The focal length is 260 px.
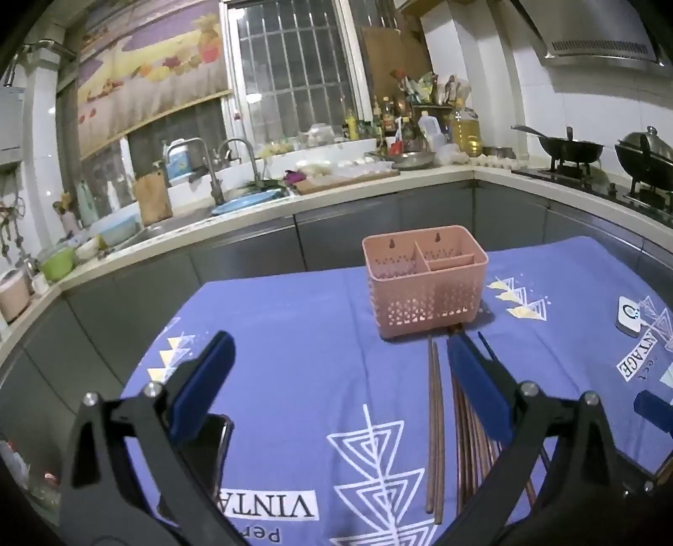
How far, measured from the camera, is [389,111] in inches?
49.58

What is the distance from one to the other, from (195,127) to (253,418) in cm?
139.8

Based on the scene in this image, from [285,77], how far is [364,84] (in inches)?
18.53

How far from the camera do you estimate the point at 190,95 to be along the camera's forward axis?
96.6 cm

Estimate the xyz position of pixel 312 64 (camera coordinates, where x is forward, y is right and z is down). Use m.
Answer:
(1.222, -0.174, -1.232)

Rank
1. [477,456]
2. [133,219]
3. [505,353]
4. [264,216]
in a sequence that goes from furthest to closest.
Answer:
[133,219], [264,216], [505,353], [477,456]

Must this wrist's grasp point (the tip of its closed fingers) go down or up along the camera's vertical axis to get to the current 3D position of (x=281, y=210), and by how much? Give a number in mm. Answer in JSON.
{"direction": "up", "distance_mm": 210}

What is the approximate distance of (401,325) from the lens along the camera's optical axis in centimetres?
33.9

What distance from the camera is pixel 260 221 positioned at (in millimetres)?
775

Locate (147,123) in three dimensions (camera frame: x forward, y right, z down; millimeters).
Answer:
(939, -1032, -765)

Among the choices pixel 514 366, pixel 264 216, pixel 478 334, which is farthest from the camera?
pixel 264 216

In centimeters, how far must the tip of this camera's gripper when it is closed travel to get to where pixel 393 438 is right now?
17.8

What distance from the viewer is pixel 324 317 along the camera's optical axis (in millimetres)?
415

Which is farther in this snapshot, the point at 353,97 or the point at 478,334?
the point at 353,97

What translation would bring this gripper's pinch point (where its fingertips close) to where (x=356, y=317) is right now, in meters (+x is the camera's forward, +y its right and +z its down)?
(0.275, 0.026, 0.046)

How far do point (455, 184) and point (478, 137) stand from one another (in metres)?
0.40

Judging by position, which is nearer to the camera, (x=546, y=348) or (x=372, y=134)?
(x=546, y=348)

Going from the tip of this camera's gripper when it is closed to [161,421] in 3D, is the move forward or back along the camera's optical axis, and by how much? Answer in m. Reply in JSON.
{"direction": "back", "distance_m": 0.077}

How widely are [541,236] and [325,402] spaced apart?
2.776 feet

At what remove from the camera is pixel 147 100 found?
2.877 feet

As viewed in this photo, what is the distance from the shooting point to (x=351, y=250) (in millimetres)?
904

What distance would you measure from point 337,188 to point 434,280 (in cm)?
63.5

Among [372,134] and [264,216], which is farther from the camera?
[372,134]

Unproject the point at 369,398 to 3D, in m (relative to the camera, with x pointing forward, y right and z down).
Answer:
(0.271, 0.033, 0.153)

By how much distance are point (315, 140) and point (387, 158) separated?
401 millimetres

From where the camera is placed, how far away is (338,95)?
1.34m

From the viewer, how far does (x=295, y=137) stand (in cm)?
126.0
